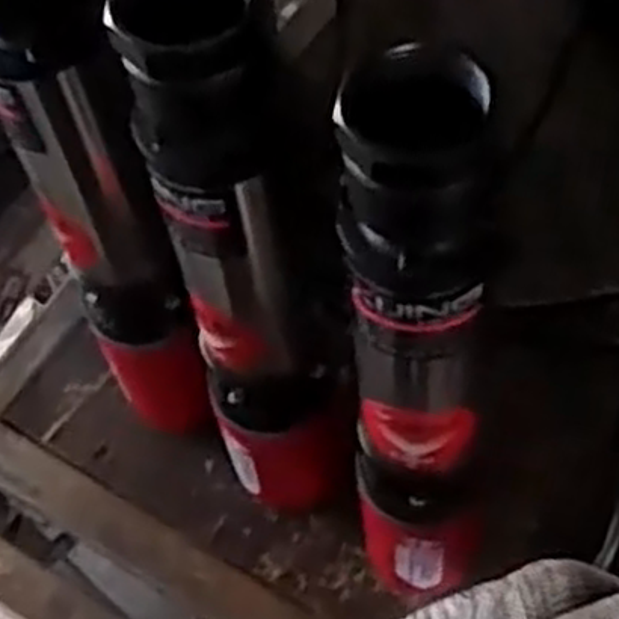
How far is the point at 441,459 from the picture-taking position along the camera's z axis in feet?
1.80

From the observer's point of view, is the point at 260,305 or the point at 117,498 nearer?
the point at 260,305

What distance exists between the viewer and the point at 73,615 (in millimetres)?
737

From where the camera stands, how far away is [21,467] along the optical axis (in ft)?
2.64

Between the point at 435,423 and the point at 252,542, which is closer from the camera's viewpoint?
the point at 435,423

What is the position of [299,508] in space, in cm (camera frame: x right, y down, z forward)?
(-0.7, 13.7, 75.6)

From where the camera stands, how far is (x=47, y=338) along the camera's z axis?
0.84 meters

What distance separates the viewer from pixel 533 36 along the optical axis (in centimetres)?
95.7

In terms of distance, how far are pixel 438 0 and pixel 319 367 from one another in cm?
48.4

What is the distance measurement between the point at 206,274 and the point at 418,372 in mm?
112

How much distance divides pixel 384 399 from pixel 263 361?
0.09 metres

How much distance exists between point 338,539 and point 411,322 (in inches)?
14.02

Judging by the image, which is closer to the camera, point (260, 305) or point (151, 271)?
point (260, 305)

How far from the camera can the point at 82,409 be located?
81.4 centimetres

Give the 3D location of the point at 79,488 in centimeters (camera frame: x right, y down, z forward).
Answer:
(-16.5, 12.9, 79.8)

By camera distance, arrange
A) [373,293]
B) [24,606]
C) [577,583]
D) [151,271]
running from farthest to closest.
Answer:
[24,606]
[151,271]
[373,293]
[577,583]

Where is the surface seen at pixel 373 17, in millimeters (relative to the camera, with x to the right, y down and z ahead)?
(56, -255, 961)

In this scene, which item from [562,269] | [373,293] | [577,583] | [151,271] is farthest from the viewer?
[562,269]

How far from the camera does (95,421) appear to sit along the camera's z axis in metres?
0.81

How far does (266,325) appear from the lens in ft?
1.86

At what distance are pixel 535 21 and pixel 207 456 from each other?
0.49 m

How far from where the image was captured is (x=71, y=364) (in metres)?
0.83

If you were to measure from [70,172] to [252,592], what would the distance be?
1.063ft
